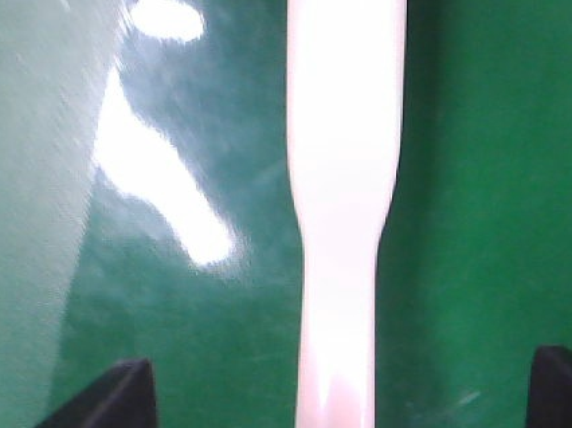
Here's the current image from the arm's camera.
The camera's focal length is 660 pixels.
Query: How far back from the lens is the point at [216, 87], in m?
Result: 0.277 metres.
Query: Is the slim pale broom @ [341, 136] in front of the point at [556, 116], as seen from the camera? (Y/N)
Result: Y.
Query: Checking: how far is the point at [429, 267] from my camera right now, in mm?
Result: 264 millimetres.
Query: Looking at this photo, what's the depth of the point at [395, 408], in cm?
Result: 26.3 centimetres.
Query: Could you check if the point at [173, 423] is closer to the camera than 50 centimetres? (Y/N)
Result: Y.
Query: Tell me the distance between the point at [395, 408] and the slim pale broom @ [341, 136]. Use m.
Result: 0.119 metres.
